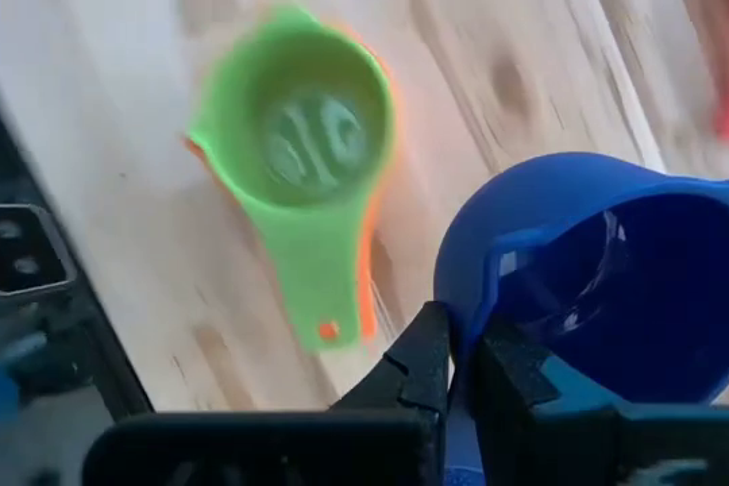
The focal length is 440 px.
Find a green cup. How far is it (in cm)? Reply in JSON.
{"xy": [300, 135], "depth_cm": 22.2}
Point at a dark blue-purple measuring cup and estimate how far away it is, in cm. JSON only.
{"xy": [609, 297], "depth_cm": 13.9}
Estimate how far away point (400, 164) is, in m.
0.238
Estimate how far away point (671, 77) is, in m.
0.244
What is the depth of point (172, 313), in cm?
23.6
